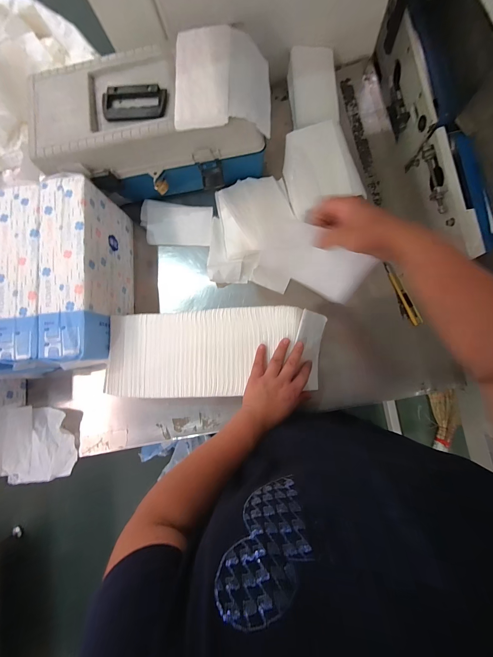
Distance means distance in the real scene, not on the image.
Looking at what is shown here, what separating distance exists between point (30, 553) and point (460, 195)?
2.219 m

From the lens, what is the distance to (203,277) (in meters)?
0.608

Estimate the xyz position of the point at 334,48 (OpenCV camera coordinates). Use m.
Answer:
(0.177, -0.563, 0.558)

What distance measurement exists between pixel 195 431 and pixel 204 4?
2.562ft

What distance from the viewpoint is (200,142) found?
1.570 feet

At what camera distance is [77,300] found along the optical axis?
0.465 m

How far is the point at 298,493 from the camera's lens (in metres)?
0.269

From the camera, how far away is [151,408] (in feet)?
1.917

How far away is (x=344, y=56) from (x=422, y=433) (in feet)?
4.474

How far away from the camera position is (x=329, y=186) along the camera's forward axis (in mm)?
480

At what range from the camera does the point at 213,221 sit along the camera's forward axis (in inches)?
23.73

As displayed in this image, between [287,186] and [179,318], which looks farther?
[287,186]

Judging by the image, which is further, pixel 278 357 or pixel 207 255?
pixel 207 255

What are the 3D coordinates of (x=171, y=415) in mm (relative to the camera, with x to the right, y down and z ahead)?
(-155, 181, 578)

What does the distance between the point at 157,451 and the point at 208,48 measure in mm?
1294

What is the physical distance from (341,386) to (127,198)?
595mm

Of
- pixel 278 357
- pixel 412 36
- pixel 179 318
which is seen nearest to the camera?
pixel 278 357

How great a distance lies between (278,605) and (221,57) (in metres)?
0.650

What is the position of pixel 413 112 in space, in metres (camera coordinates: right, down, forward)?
(0.363, -0.470, 0.604)

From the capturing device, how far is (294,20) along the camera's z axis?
1.709 ft

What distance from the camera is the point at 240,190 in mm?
568

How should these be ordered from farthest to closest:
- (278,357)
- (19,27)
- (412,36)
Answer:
(19,27), (412,36), (278,357)
